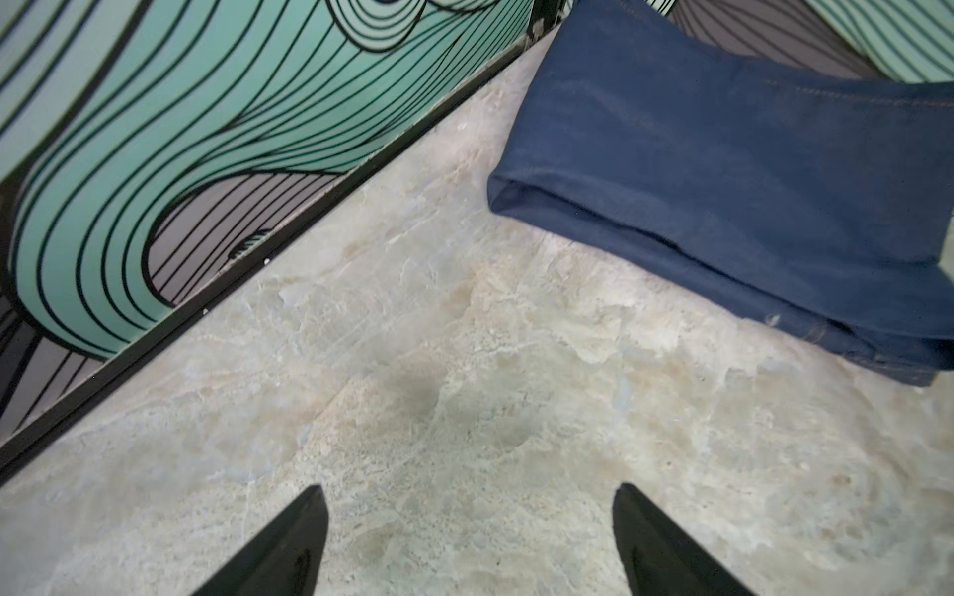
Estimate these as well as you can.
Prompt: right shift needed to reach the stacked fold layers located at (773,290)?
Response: yes

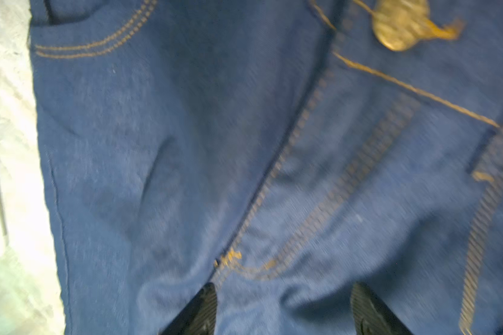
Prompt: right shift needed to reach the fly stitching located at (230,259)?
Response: no

